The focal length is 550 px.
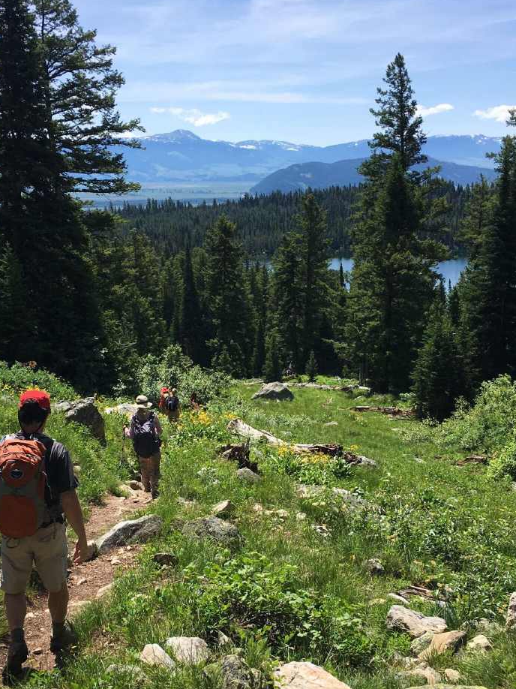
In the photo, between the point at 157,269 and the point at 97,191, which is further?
the point at 157,269

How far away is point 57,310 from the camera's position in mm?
22979

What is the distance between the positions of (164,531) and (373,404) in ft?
79.3

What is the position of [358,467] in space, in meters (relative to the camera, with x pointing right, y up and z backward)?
(2.57, -3.16, -14.01)

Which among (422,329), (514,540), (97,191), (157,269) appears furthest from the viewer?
(157,269)

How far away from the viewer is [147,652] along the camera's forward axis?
476 centimetres

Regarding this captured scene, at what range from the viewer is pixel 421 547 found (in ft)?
30.3

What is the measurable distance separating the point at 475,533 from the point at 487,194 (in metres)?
48.4

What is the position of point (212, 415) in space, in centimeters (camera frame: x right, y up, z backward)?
(-147, -230, -1762)

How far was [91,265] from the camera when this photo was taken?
2440 cm

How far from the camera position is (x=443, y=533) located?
31.6 ft

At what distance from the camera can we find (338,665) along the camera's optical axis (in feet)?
16.9

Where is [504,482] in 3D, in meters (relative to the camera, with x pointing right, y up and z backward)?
(6.86, -3.87, -15.37)

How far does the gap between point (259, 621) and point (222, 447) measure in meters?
7.47

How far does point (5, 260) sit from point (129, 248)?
41.1 m

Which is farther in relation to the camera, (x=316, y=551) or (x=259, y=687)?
(x=316, y=551)

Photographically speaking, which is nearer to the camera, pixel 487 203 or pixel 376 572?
pixel 376 572

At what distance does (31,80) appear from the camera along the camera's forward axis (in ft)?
76.2

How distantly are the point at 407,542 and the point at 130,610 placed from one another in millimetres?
5471

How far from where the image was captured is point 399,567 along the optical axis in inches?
334

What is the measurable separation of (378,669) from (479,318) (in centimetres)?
3276

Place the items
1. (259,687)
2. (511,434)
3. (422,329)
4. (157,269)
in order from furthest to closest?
(157,269), (422,329), (511,434), (259,687)

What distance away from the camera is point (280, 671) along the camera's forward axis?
4.58 metres
